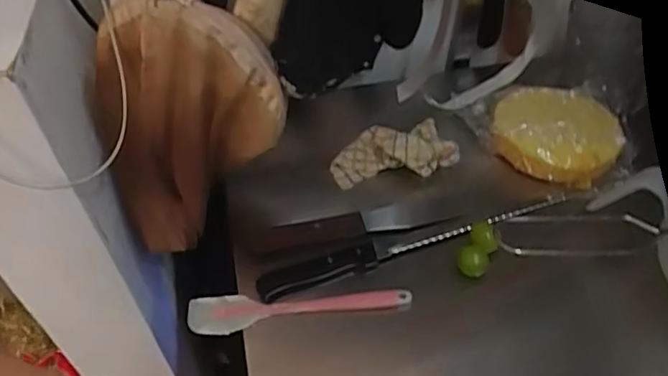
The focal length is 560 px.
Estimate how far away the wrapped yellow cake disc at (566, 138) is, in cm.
65.5
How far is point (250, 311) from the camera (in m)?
0.53
